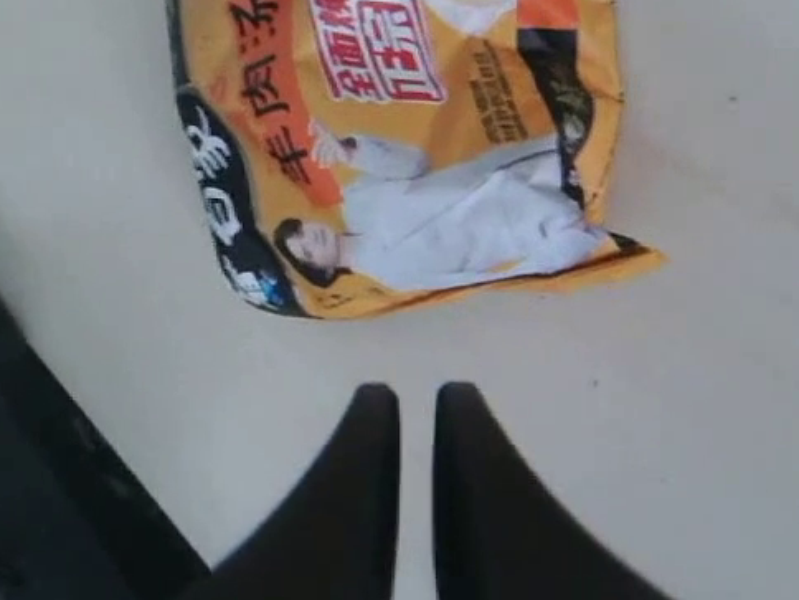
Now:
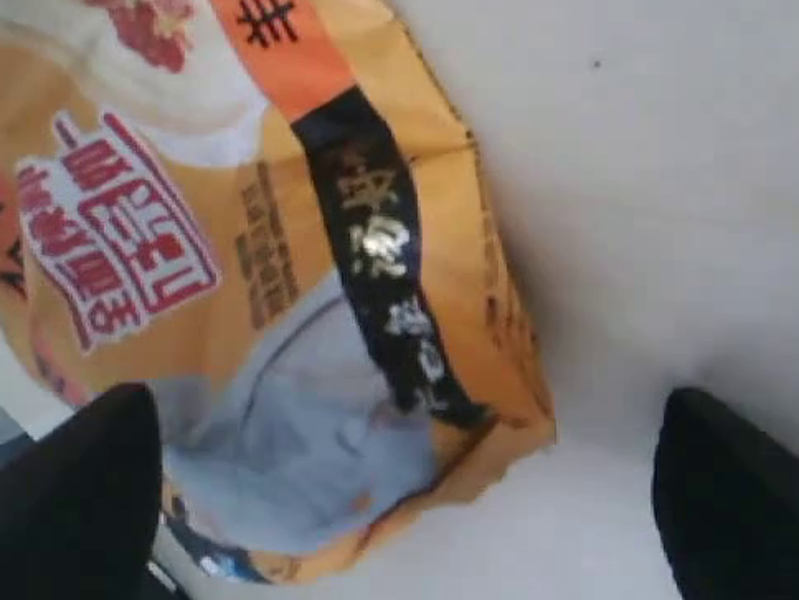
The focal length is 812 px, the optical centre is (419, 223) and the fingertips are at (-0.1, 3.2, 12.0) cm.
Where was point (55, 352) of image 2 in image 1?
[304, 86]
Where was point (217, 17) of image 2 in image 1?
out of view
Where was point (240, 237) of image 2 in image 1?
[473, 81]
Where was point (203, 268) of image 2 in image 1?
[434, 87]
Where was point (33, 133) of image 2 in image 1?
out of view
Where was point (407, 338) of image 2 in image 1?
[579, 190]
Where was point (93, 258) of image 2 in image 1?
[349, 40]
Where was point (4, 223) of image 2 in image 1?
out of view
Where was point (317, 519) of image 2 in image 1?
[456, 267]
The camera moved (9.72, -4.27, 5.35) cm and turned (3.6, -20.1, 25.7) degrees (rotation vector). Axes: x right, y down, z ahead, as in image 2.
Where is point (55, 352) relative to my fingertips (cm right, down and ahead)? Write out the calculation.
Same point in image 1: (304, 86)
Lens distortion: small
Without the rotation = (304, 86) rotated by (-3.6, 20.1, -25.7) degrees = (545, 136)
Shift in x = 545 − 55 = 490 px
Pixels from centre = 545 − 419 = 126 px
Depth = (focal length × move right − pixels from centre × move ahead) ÷ shift = (812 × 9.72 − 126 × 5.35) ÷ 490 = (7892.64 − 674.1) ÷ 490 = 7218.54 ÷ 490 = 14.7 cm
Right of the camera = (x − centre x) × depth ÷ focal length = (55 − 419) × 14.7 ÷ 812 = -6.6 cm
Down from the camera = (y − centre y) × depth ÷ focal length = (352 − 223) × 14.7 ÷ 812 = 2.3 cm
Offset = (right, down, depth) − fingertips = (-6.6, 2.3, 14.7) − (-0.1, 3.2, 12.0) = (-6.5, -0.9, 2.7) cm
Between the fingers? no
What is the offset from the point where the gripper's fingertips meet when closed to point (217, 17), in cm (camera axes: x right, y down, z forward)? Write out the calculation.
Same point in image 1: out of view, so can't triangulate
Depth ≈ 13.7 cm
Right of the camera = (x − centre x) × depth ÷ focal length = (217 − 419) × 13.7 ÷ 812 = -3.4 cm
Down from the camera = (y − centre y) × depth ÷ focal length = (17 − 223) × 13.7 ÷ 812 = -3.5 cm
Offset = (right, down, depth) − fingertips = (-3.4, -3.5, 13.7) − (-0.1, 3.2, 12.0) = (-3.3, -6.7, 1.7) cm
Between the fingers? no
